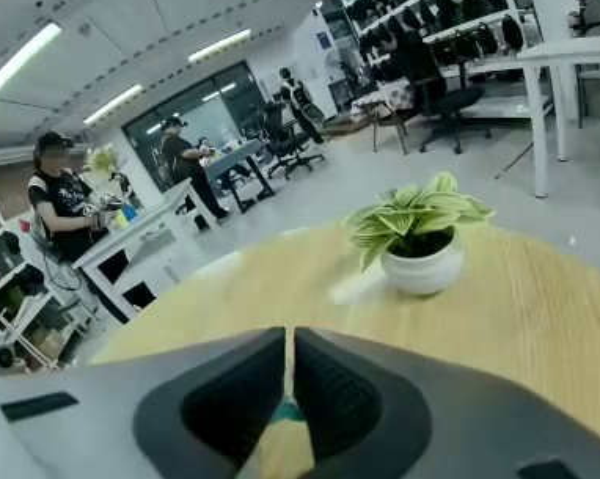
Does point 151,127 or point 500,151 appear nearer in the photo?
point 500,151

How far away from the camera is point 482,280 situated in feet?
0.51

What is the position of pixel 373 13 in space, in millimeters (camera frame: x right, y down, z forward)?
(928, -2693, 2057)

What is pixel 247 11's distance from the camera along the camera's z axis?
2.94 m

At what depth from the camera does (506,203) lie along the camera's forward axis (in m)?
1.11

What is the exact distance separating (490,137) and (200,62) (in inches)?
186.73

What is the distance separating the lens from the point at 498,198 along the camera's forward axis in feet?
3.86

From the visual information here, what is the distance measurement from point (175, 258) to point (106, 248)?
1.055 ft

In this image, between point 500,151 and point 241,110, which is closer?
point 500,151

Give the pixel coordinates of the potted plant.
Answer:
[420, 234]

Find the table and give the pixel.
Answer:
[569,336]

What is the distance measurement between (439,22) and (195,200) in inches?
108.71

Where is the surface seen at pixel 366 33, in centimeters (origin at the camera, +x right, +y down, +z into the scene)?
(86.9, -252.7, 225.9)

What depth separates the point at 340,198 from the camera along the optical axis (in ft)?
7.00

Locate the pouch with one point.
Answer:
[285, 416]

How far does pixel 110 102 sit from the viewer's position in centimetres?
293.5

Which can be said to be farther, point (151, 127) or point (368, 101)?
point (151, 127)

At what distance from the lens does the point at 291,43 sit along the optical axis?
3.88 meters

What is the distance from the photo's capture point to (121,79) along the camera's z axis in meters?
2.82

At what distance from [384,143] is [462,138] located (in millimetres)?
1049
